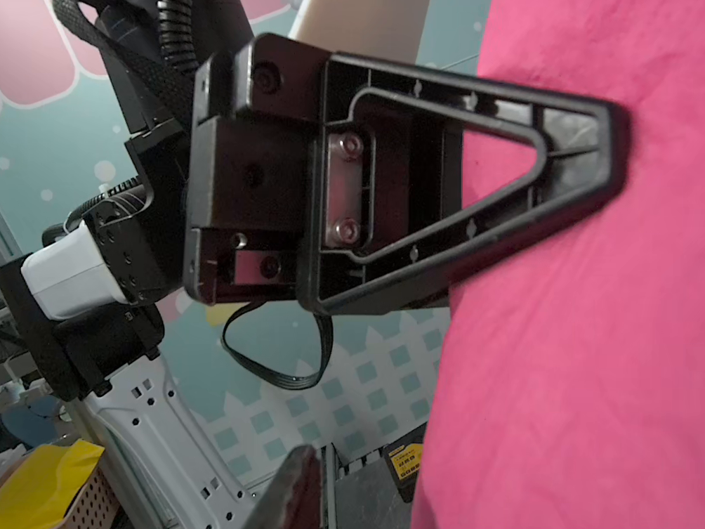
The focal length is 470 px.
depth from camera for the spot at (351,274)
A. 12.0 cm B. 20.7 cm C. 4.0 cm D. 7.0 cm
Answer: A
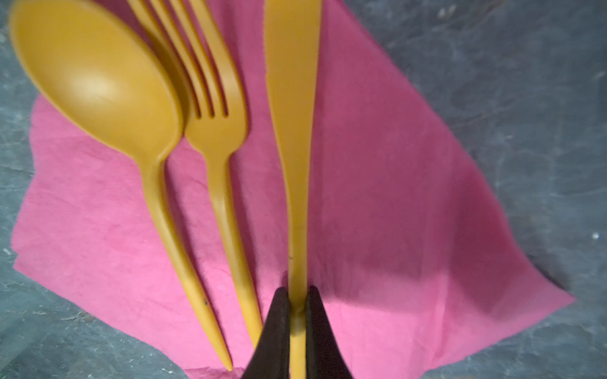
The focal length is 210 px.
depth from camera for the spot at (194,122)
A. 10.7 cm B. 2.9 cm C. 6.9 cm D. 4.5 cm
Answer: C
